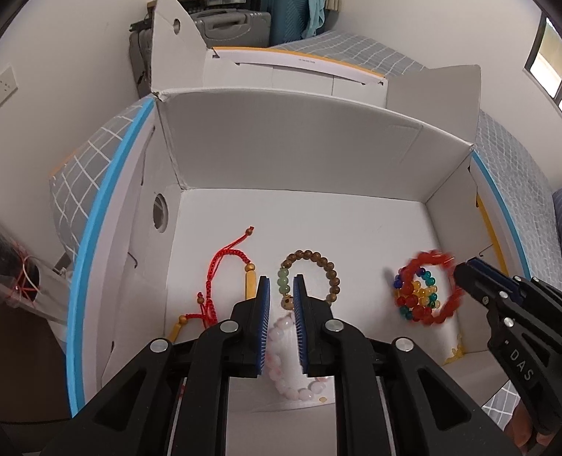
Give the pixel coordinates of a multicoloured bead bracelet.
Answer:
(414, 291)

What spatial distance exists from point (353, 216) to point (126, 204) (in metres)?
0.220

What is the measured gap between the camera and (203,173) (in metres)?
0.216

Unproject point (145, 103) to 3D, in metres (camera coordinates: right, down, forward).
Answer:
(-0.097, -0.090, 0.124)

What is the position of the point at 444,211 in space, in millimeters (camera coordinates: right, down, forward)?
(216, -23, 243)

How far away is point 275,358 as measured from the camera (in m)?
0.166

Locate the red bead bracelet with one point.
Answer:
[435, 286]

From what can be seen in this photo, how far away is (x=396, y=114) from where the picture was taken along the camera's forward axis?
0.164 meters

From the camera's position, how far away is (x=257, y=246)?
0.701 ft

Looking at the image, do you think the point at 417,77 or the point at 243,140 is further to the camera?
the point at 417,77

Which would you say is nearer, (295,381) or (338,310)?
(295,381)

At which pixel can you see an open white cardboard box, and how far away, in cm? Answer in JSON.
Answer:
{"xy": [300, 154], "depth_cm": 20.4}

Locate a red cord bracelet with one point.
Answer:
[227,283]

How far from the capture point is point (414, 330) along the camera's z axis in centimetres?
19.0

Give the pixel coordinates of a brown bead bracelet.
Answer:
(315, 275)

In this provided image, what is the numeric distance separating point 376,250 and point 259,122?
174 millimetres

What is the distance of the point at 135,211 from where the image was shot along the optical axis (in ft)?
0.412

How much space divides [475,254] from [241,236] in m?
0.263

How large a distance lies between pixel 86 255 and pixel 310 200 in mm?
217

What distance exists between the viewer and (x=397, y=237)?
24.5 cm

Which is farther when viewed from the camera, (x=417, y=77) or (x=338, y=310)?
(x=417, y=77)

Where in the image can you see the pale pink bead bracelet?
[282,361]

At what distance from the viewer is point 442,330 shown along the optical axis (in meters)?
0.192
